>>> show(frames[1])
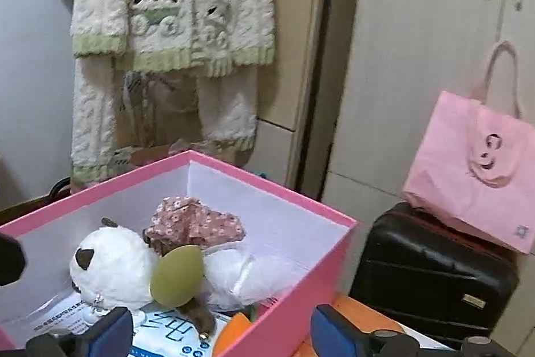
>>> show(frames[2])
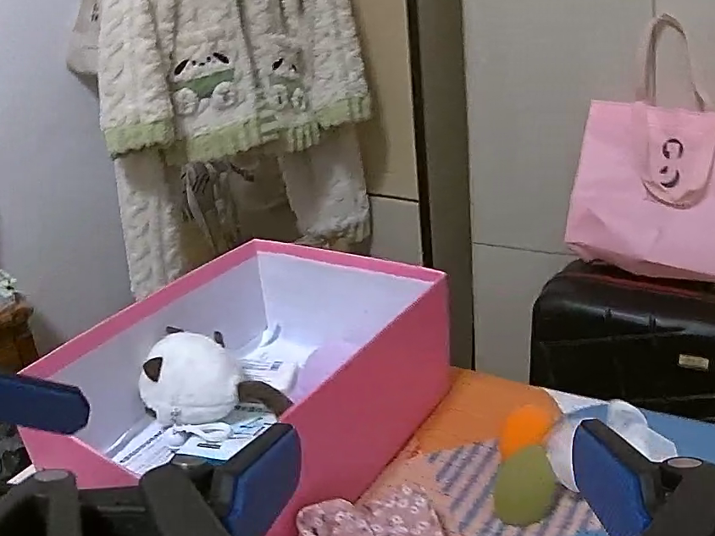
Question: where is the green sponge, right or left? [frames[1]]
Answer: left

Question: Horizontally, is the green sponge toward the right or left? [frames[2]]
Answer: right

